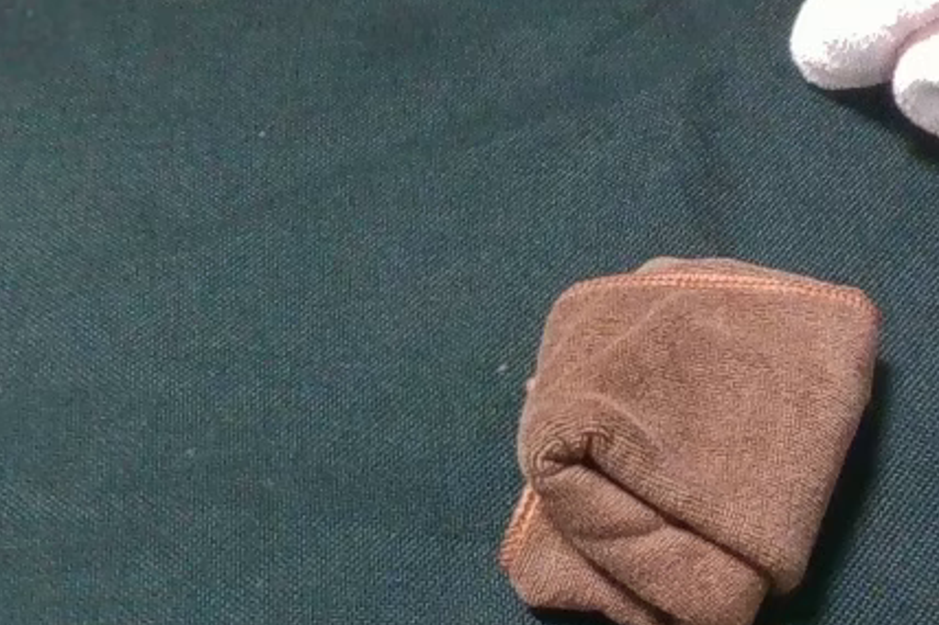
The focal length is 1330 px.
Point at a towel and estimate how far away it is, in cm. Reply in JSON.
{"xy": [696, 404], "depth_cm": 36.7}
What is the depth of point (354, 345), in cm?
43.4
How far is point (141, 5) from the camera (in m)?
0.521
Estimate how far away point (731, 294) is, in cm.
39.1
